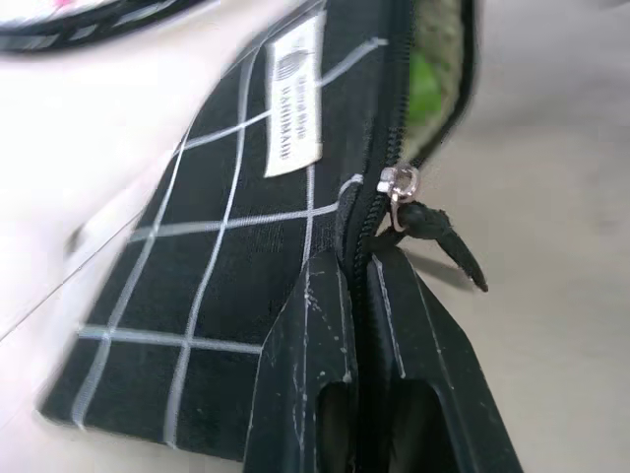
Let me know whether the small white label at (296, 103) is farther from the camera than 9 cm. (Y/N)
Y.
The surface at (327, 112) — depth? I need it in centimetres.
11.9 cm.
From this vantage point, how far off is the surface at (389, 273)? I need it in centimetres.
7.2 cm.
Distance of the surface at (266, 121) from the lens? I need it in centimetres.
13.9 cm.
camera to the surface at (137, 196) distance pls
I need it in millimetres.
186 mm.
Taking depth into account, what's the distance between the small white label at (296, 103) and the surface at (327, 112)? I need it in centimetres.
1.7 cm.
